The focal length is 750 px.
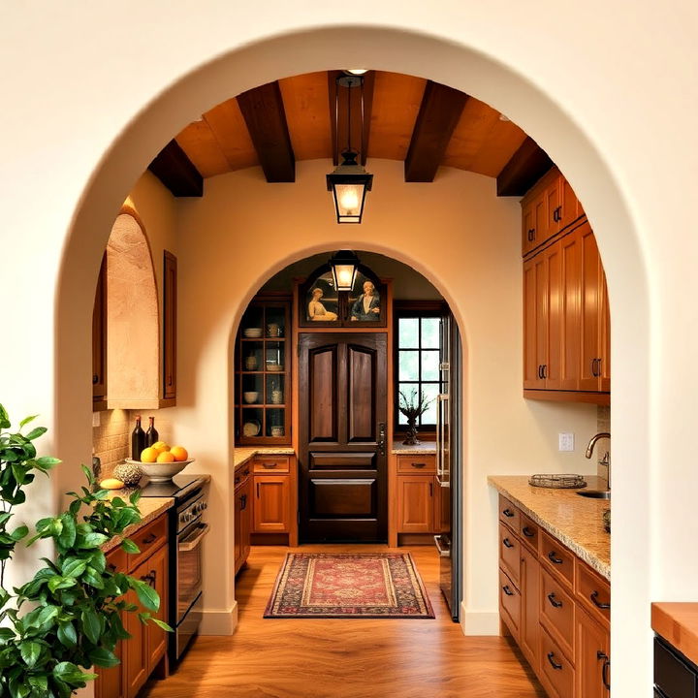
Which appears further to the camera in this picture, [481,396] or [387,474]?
[387,474]

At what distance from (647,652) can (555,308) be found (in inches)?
91.3

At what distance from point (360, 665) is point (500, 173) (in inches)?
113

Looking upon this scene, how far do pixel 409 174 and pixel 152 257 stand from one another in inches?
60.9

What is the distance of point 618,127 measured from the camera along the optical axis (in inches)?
69.5

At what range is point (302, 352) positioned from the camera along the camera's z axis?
692cm

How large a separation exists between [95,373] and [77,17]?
1.81 meters

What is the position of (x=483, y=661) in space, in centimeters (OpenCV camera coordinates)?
(72, 167, 404)

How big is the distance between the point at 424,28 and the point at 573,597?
84.4 inches

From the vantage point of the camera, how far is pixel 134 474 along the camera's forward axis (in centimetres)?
402

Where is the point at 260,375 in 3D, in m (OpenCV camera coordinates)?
(-0.84, 0.25, 7.16)

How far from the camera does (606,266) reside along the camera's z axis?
6.45 ft

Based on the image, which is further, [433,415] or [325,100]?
[433,415]

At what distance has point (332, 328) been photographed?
22.6ft

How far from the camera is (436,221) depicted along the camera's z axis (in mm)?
4520

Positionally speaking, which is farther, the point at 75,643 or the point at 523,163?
the point at 523,163

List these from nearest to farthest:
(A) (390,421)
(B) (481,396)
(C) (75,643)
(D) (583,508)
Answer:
(C) (75,643) < (D) (583,508) < (B) (481,396) < (A) (390,421)

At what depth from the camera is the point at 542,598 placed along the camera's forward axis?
11.1 ft

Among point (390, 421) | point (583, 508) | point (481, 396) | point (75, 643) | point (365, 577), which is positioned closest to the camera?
point (75, 643)

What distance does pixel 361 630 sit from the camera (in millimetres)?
4574

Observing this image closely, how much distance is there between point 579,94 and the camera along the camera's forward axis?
1.77 m

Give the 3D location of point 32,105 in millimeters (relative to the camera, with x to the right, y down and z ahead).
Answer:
(-758, -584, 1804)

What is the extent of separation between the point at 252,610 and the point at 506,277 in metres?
2.70
